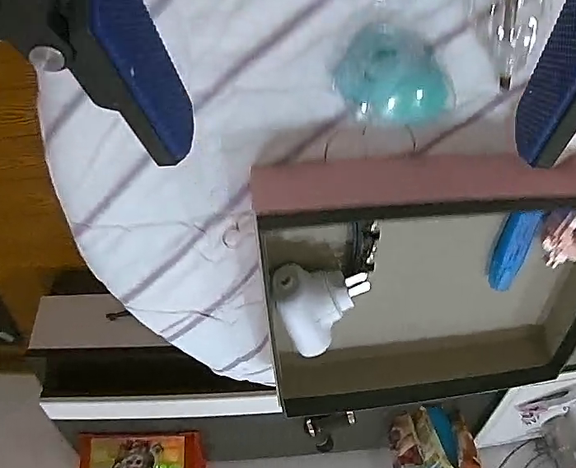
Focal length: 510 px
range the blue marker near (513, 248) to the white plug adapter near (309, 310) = 169 mm
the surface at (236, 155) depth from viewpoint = 321 mm
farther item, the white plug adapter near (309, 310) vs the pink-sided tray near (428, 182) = The white plug adapter
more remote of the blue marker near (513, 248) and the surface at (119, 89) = The blue marker near (513, 248)
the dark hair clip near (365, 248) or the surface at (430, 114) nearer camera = The surface at (430, 114)
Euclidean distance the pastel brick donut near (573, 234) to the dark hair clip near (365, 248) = 172 mm
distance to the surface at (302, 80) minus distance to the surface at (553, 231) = -66 mm
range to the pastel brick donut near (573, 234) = 363 mm
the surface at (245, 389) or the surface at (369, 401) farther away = The surface at (245, 389)
